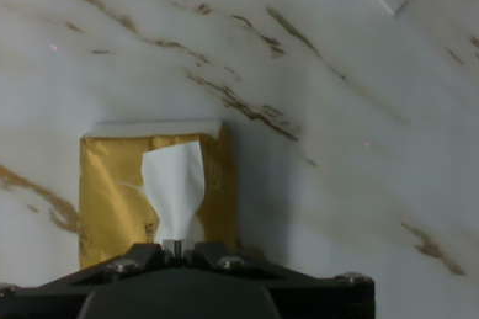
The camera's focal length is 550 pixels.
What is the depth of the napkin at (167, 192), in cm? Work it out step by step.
Actual span ≈ 3.4 cm
Opposite edges: (145, 194), (205, 189)
Apparent span = √((205 − 145)² + (194 − 189)²) = 60 px
Distance from the camera = focal length × actual span ÷ apparent span = 550 × 3.4 ÷ 60 = 31.2 cm
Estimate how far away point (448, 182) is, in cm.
37.5
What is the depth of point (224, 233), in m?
0.333
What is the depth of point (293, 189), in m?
0.377
